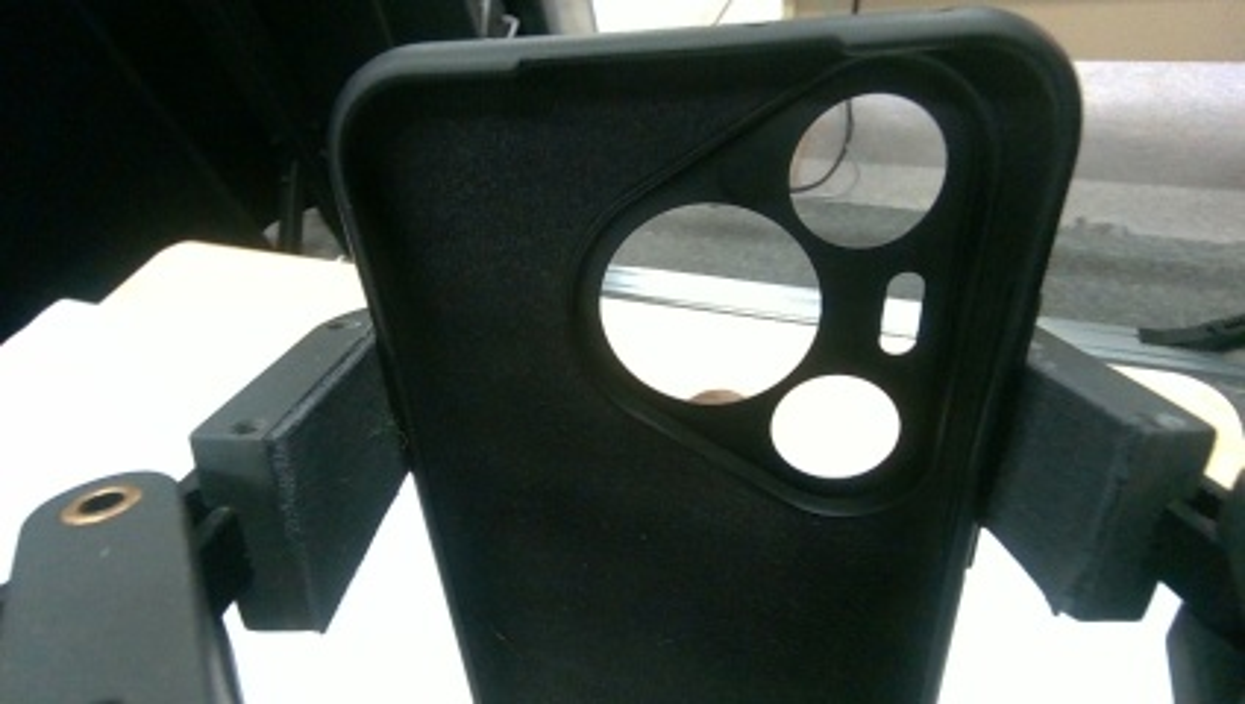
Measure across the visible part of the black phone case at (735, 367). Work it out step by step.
Real span ~ 8.2 cm
Endpoints: (391, 389), (1021, 350)
Apparent span = sqrt((1021 - 391)**2 + (389 - 350)**2) = 631 px
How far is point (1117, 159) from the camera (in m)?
1.428
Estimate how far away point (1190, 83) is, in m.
1.534
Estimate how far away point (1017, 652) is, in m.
0.257
